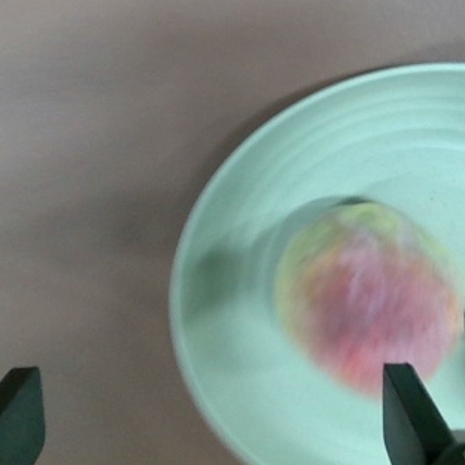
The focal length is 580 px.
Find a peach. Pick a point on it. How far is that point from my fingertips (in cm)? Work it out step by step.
Where the fingertips would meet: at (213, 376), depth ≈ 16.4 cm
Peach: at (367, 297), depth ≈ 21.4 cm
Forward = object depth - fingertip depth = 21.4 - 16.4 = 5.0 cm
Right of the fingertips ≈ 5.4 cm
Down from the fingertips ≈ -1.1 cm
Straight-line distance = √(forward² + right² + down²) = √(5.0² + 5.4² + (-1.1)²) = 7.4 cm
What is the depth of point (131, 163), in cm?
27.0
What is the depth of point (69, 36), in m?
0.26
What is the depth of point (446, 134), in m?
0.24
